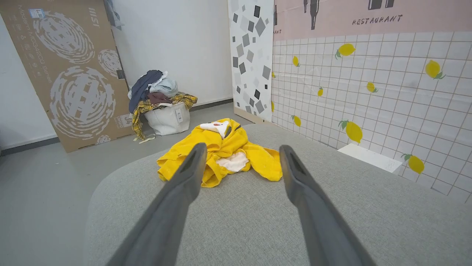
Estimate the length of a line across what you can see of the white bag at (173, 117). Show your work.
Physical size ~ 31.7 cm
Opposite edges: (148, 121), (189, 115)
Apparent size = sqrt((189 - 148)**2 + (121 - 115)**2) = 41 px
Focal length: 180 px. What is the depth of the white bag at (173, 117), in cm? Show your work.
Depth = focal length * physical size / apparent size = 180 * 31.7 / 41 = 139.2 cm
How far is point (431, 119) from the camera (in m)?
0.590
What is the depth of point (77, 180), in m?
1.012
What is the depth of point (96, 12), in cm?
110.4
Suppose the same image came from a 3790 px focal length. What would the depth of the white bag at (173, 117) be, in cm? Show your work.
Depth = focal length * physical size / apparent size = 3790 * 31.7 / 41 = 2930.3 cm
